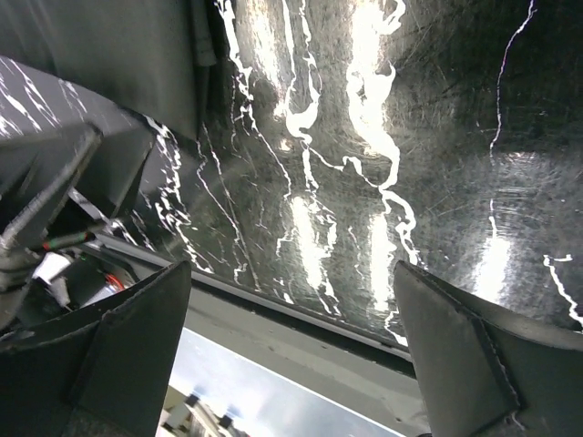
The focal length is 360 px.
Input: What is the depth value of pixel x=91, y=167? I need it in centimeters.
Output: About 25.9 centimeters.
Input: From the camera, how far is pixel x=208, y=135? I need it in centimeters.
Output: About 24.3 centimeters.
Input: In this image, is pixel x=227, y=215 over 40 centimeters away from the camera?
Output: No.
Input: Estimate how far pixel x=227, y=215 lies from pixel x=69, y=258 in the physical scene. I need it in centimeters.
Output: About 40.1 centimeters.
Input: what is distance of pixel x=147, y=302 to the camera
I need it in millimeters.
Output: About 106 millimeters.
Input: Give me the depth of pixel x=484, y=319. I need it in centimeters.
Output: About 8.5 centimeters.
